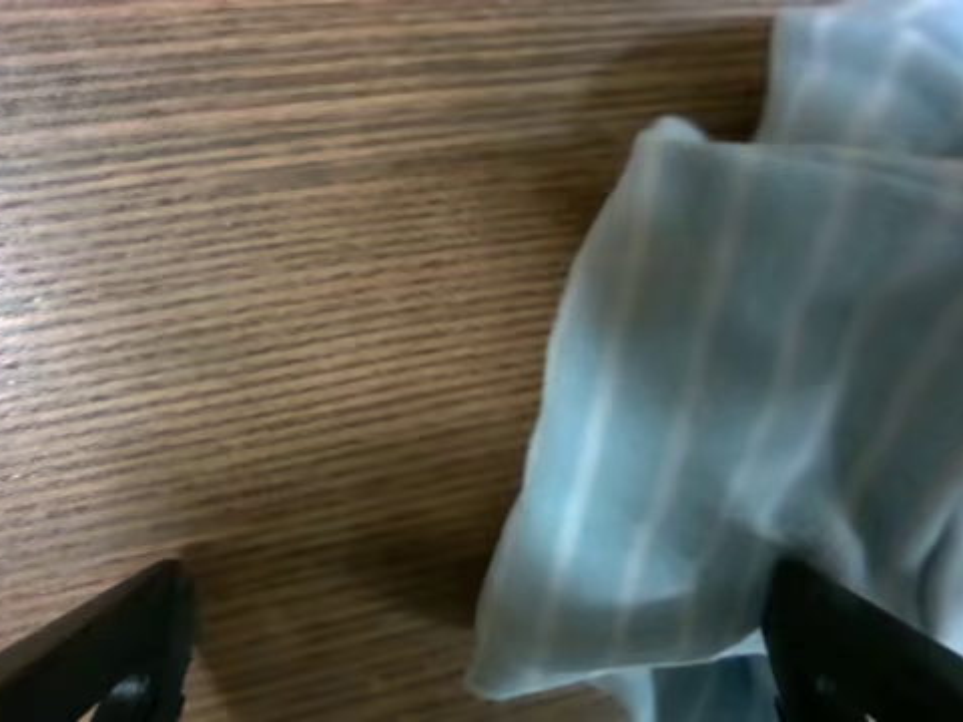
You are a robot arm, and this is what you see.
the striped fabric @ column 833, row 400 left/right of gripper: right
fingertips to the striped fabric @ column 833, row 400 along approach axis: 1.7 cm
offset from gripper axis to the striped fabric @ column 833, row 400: 5.5 cm to the right and 2.3 cm up
